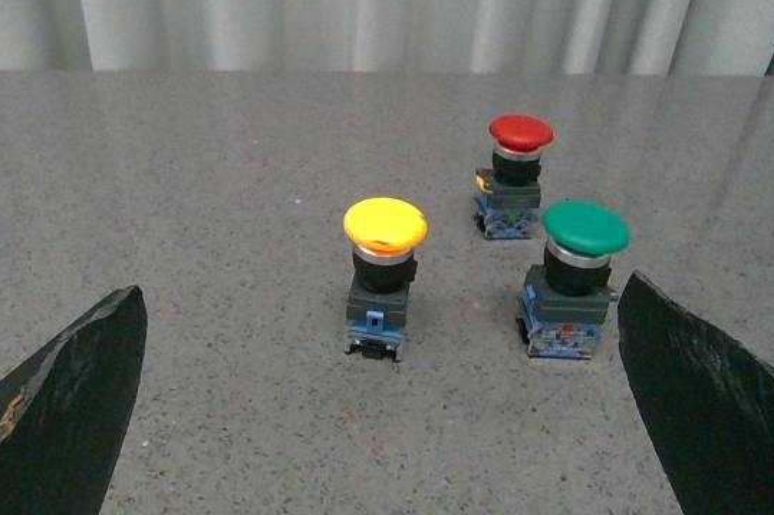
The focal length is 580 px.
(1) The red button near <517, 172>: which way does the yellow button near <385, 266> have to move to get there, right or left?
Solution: right
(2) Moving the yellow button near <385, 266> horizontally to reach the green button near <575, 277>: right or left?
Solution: right
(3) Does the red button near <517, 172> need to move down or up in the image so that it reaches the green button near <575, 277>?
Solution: down
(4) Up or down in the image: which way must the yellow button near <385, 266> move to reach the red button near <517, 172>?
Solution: up
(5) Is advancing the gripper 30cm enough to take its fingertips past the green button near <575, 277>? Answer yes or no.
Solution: yes
